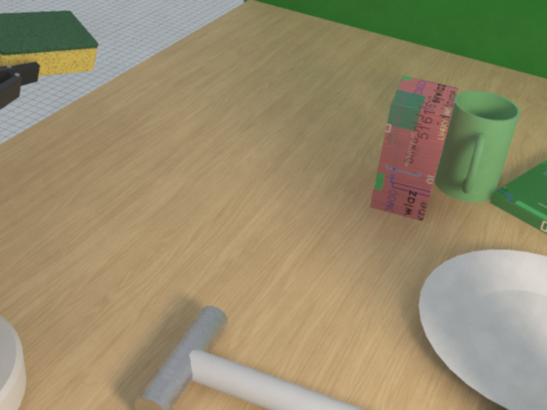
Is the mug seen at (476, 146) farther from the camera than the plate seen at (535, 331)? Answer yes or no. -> Yes
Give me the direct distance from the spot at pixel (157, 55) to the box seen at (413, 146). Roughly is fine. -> Approx. 49 cm
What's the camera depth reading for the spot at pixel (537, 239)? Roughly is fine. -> Approx. 79 cm
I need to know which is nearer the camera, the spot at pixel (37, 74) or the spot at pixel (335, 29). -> The spot at pixel (37, 74)
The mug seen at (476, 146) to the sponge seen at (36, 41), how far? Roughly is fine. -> Approx. 48 cm
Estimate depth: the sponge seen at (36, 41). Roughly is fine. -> Approx. 79 cm
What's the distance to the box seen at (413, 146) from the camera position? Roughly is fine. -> Approx. 75 cm
